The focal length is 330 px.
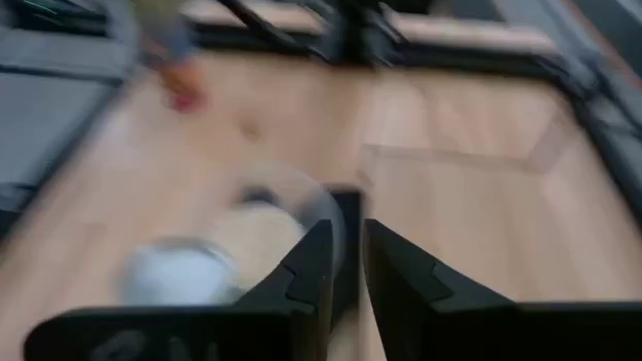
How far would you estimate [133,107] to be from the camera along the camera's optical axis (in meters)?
0.507

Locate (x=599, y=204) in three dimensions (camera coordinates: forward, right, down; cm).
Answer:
(42.1, 35.6, 3.1)

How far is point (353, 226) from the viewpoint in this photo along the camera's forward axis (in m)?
0.372

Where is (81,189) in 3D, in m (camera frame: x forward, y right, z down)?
(0.408, -0.297, 0.011)

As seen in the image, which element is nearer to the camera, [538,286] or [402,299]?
[402,299]

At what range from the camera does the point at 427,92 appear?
553mm

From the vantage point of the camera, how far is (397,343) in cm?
7.5

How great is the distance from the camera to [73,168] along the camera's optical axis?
428 mm

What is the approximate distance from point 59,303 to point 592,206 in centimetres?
61.4

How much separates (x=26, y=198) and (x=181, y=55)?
0.837 ft

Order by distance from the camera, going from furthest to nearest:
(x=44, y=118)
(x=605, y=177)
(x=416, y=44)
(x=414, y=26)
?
(x=414, y=26)
(x=416, y=44)
(x=44, y=118)
(x=605, y=177)

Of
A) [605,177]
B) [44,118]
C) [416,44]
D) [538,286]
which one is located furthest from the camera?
[416,44]

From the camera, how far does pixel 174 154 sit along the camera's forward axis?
17.66 inches

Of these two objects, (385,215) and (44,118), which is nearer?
(385,215)

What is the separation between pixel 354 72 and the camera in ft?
1.904

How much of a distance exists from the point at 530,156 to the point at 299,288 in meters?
0.511

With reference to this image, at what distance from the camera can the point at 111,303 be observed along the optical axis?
0.323 m

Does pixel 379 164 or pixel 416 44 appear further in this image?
pixel 416 44

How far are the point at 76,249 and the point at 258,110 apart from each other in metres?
0.293

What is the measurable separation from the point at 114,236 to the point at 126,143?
5.97 inches

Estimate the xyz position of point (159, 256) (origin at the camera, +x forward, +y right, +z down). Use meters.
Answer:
(0.214, -0.105, 0.050)

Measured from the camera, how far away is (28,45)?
61.2 cm

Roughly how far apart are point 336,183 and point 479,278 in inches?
7.67
